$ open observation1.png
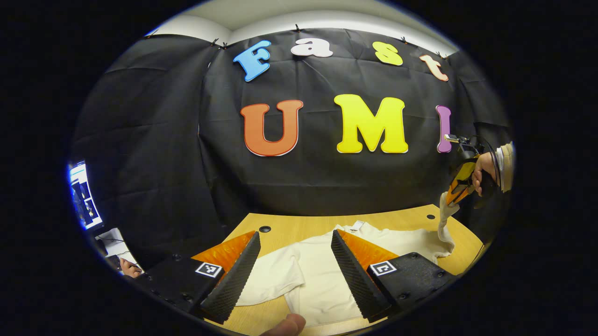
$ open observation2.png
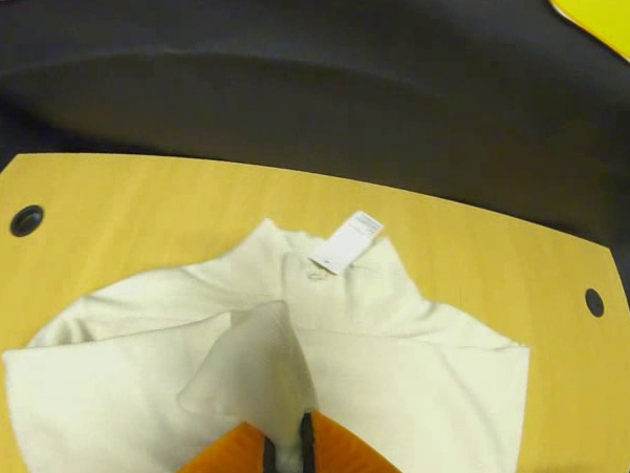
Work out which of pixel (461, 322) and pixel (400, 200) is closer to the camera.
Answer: pixel (461, 322)
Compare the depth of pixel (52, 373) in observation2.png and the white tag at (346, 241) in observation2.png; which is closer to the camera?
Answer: pixel (52, 373) in observation2.png
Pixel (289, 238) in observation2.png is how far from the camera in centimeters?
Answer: 35 centimetres
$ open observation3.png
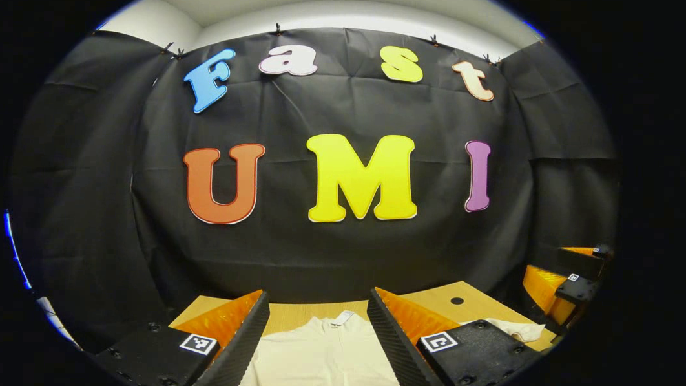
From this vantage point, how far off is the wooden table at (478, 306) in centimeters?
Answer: 48 centimetres
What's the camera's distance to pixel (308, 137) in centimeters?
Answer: 62 centimetres
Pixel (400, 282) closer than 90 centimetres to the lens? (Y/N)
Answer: Y
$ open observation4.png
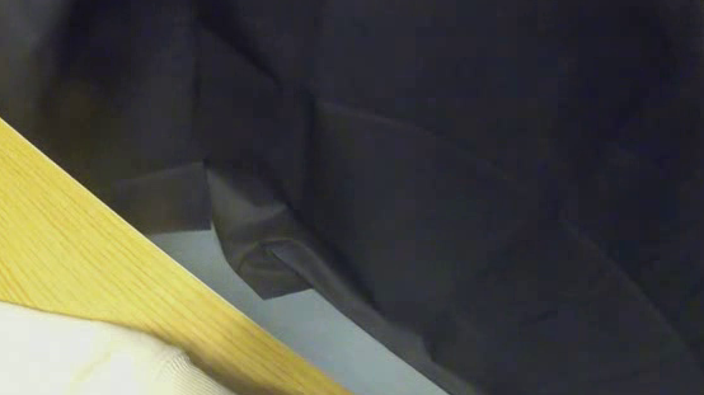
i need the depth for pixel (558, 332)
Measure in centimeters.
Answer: 46 centimetres
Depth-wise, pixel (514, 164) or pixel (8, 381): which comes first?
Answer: pixel (8, 381)
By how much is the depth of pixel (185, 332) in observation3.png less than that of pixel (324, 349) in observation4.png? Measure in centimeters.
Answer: 82 centimetres
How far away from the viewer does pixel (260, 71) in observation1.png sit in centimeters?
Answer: 60 centimetres
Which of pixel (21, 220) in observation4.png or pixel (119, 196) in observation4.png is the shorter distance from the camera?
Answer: pixel (21, 220) in observation4.png
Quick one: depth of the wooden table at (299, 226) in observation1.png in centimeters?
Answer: 62 centimetres
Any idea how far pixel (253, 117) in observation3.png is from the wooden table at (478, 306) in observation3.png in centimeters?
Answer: 107 centimetres
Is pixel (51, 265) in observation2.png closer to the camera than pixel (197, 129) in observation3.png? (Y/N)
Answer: Y
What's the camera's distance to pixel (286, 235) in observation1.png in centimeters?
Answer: 55 centimetres
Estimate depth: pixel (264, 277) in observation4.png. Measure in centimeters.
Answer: 88 centimetres
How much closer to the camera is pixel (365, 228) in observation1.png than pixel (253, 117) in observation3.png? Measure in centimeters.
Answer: 10 centimetres
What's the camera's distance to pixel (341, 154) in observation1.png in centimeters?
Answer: 62 centimetres
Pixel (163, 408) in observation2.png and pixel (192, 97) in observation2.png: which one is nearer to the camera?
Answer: pixel (163, 408) in observation2.png
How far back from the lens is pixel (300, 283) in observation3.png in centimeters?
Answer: 60 centimetres
